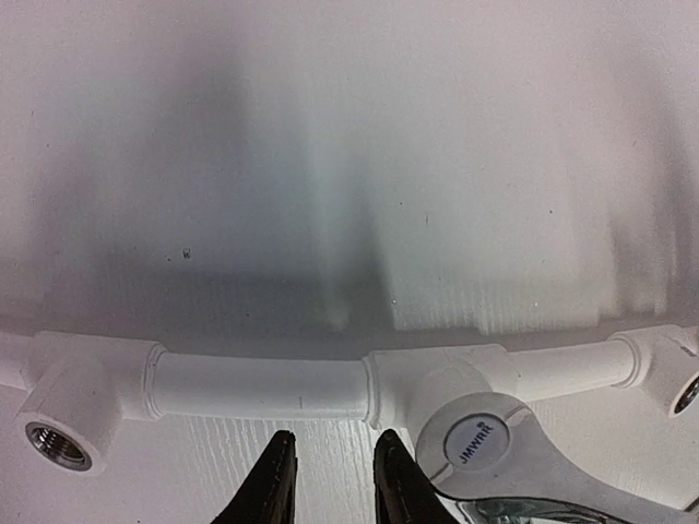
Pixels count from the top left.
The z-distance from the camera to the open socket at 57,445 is 0.093 metres.
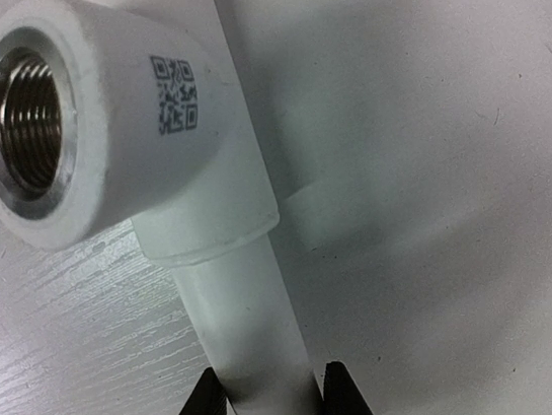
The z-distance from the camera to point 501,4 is 0.095 metres.
